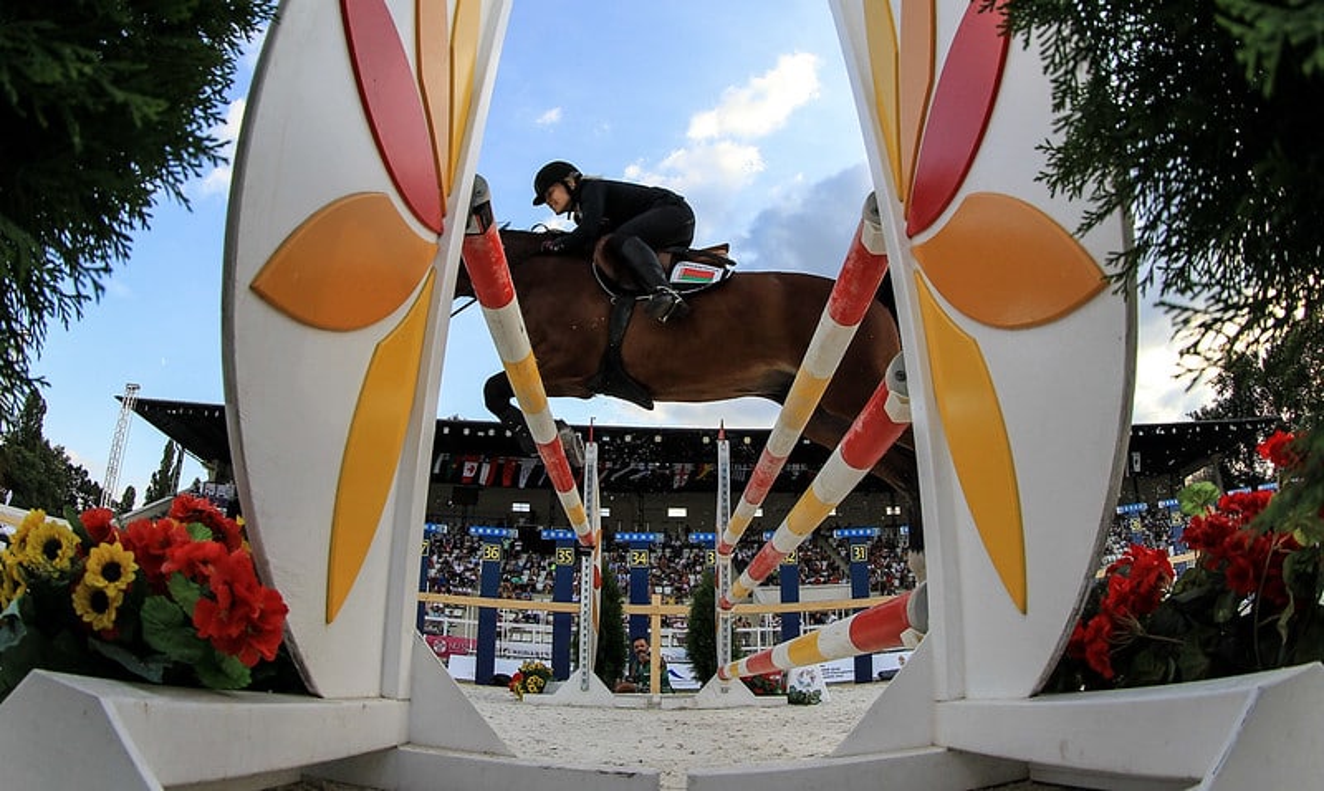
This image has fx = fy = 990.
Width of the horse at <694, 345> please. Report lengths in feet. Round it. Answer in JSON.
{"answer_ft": 2}

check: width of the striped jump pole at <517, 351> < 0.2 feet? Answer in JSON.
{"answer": false}

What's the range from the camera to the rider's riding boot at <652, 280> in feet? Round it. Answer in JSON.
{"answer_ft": 15}

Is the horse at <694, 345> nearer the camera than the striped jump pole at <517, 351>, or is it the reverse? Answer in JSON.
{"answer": "striped jump pole"}

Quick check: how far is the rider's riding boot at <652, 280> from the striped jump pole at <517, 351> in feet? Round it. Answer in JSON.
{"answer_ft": 4}

